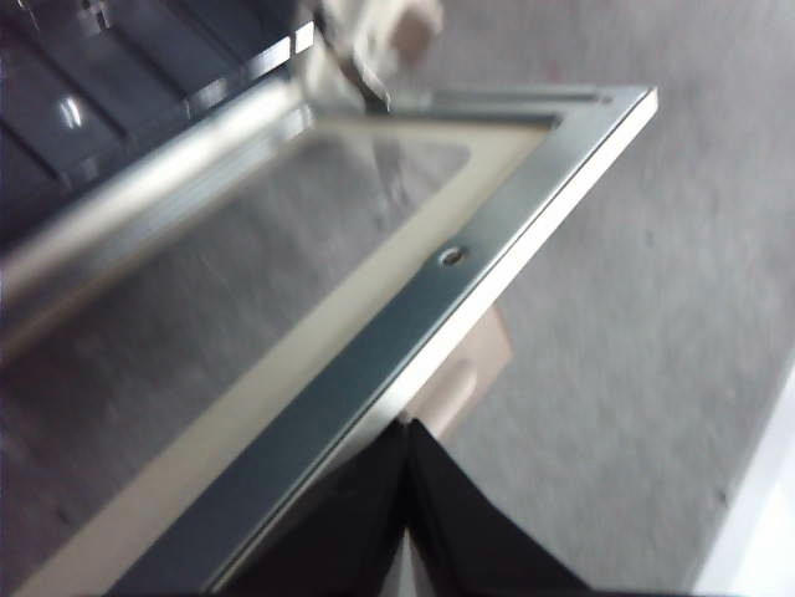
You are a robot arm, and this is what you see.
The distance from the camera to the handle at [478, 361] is 0.17m.
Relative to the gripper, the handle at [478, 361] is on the right.
